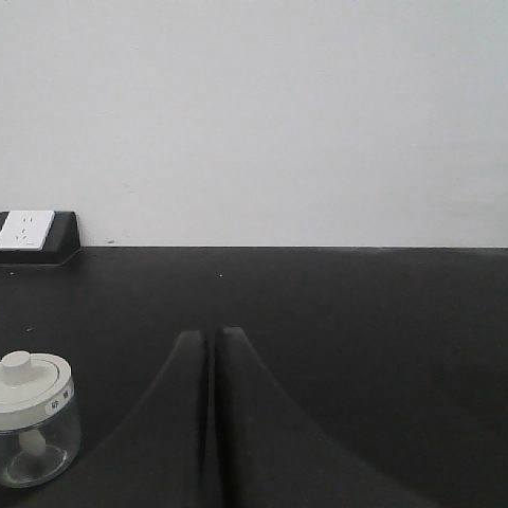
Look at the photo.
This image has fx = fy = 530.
Operator: If a gripper carried one of them right in front of its camera, which would leave less of the scene visible, the lid or the round knob?
Robot: the lid
Operator: Could a hand that only just wraps around the lid manage to wrap around the round knob?
Robot: yes
